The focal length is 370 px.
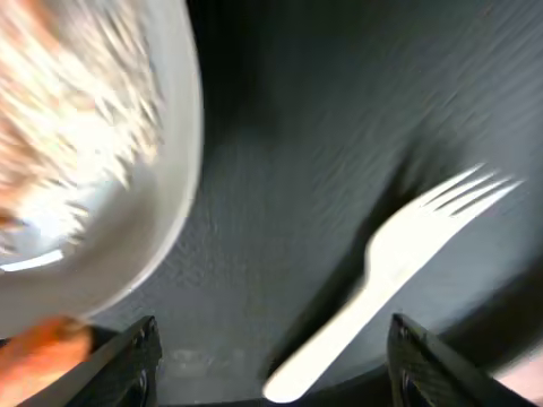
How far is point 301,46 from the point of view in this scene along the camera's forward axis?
0.327 feet

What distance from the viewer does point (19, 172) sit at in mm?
111

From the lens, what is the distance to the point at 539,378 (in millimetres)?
229

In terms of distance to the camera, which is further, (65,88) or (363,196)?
(363,196)

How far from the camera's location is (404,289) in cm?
16.3

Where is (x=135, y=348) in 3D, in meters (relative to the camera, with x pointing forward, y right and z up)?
(0.079, -0.029, -0.031)

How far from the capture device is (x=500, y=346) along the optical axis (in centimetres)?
19.5

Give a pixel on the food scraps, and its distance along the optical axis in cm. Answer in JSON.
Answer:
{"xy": [27, 102], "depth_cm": 9.7}

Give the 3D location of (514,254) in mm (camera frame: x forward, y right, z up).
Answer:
(152, 102, -22)

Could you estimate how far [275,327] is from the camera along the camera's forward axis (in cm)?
17.5

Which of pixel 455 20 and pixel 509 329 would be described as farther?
pixel 509 329

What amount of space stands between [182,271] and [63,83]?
0.08 metres

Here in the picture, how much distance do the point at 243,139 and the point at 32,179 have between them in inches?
2.61

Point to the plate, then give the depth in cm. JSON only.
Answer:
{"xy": [158, 204], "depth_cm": 11.7}

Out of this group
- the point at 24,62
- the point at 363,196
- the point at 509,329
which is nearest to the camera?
the point at 24,62

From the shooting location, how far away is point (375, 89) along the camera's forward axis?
10.7 cm

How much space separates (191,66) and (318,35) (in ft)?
0.12

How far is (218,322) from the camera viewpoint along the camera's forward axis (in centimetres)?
17.2
